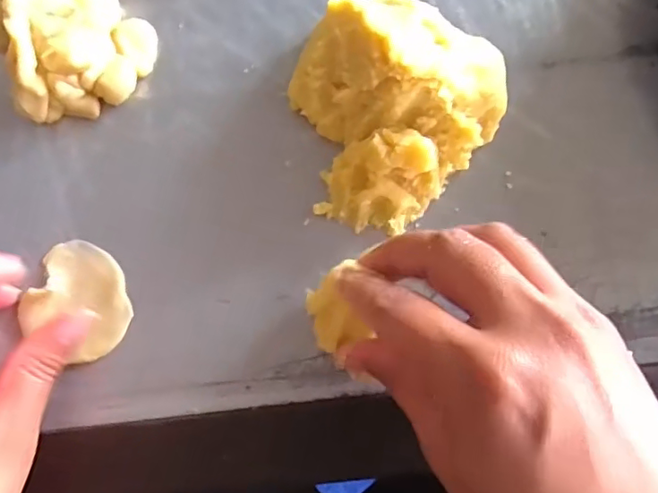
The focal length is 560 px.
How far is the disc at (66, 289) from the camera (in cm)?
27.2
